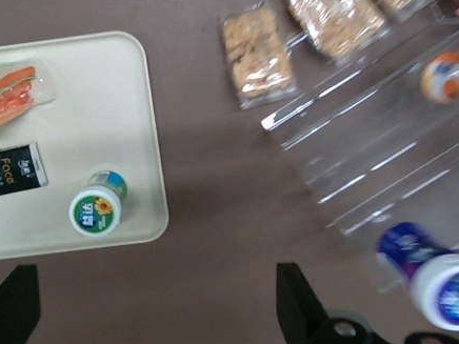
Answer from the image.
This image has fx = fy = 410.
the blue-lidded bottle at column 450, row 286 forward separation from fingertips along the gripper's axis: 128 millimeters
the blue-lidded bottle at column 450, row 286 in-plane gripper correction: 200 millimeters to the right; 79 millimeters down
